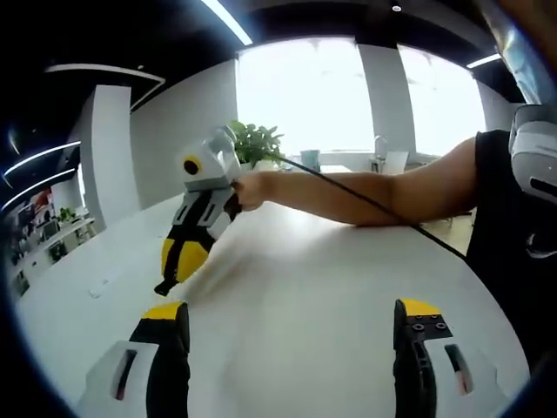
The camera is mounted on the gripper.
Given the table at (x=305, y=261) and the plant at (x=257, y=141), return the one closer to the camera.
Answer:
Going with the table.
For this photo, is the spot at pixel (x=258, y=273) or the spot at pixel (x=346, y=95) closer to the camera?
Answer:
Closer: the spot at pixel (x=258, y=273)
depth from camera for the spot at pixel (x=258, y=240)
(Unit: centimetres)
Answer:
33.5 cm, roughly.
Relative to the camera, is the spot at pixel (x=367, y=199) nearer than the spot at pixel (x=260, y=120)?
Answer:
Yes
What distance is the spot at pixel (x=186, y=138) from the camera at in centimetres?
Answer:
It's about 208.8 cm away.
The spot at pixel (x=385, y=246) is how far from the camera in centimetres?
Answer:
Around 26.3 cm.
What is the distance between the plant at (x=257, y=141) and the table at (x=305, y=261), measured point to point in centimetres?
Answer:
That's roughly 78.2 cm.
